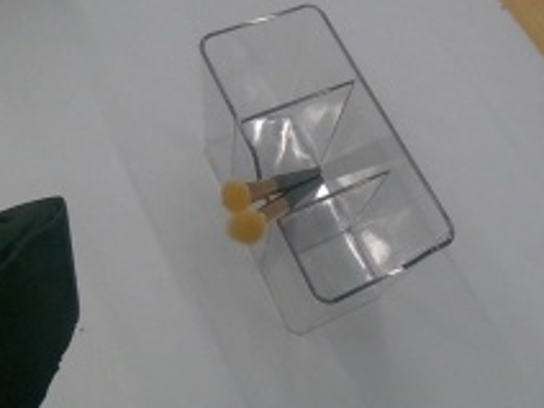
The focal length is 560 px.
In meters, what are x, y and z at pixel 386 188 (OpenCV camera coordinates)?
(0.053, -0.007, 0.261)

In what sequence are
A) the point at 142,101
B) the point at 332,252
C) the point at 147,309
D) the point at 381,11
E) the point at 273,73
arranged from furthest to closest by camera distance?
the point at 381,11 → the point at 142,101 → the point at 332,252 → the point at 147,309 → the point at 273,73

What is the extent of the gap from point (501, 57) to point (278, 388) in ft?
0.889

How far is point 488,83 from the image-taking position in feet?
1.239

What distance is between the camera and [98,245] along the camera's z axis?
1.023 ft

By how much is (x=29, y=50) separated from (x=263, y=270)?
0.206 meters

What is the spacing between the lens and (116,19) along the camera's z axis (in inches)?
14.46

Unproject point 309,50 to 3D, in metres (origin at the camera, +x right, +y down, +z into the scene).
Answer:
(0.018, -0.076, 0.272)

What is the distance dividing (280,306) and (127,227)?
98 mm

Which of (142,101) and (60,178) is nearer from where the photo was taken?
(60,178)

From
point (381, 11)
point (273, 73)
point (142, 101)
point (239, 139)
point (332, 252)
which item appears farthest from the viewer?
point (381, 11)

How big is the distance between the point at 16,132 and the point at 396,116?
0.235m

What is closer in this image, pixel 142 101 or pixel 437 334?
pixel 437 334

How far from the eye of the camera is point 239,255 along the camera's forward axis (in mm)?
318

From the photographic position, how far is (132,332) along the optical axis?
0.297m

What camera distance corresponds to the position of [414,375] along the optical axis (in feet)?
0.995

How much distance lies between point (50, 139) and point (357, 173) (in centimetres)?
18.3

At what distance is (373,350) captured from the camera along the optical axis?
0.306m

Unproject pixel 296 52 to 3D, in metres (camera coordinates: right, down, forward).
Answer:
(0.012, -0.075, 0.275)

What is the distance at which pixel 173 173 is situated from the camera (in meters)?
0.332

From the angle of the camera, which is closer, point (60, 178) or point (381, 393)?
point (381, 393)

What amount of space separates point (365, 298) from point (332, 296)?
89 mm

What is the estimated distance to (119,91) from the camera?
13.70 inches
